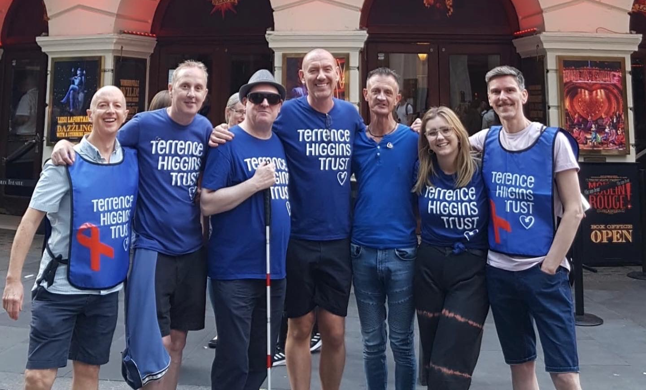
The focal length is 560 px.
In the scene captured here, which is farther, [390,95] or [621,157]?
[621,157]

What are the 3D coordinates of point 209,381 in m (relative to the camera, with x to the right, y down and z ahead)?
(-0.91, 1.49, 4.47)

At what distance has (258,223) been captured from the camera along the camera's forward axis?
3.42 metres

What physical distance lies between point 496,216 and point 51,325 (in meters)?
2.56

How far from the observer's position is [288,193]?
144 inches

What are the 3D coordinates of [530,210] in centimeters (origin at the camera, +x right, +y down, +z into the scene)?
(118, 9, 316)

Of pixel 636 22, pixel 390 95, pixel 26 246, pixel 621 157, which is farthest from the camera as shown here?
pixel 636 22

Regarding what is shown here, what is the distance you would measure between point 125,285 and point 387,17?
26.0 ft

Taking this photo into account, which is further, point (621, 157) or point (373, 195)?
point (621, 157)

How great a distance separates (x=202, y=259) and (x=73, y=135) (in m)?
7.23

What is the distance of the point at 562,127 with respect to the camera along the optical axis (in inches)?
345

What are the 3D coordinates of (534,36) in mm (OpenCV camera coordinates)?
(3446, -2570, 9086)

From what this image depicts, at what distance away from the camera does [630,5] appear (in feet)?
29.3

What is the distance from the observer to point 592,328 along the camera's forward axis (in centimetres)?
582

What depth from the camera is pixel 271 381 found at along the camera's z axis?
447cm

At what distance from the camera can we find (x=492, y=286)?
3.29 metres

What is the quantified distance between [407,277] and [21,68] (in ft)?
37.0

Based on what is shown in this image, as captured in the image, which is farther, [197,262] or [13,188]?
[13,188]

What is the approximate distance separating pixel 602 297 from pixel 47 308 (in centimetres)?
646

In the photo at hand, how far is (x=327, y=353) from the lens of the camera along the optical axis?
3822 millimetres

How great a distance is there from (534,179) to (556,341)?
36.0 inches

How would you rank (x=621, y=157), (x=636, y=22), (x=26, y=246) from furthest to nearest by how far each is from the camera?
(x=636, y=22) > (x=621, y=157) > (x=26, y=246)

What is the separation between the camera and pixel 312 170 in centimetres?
366
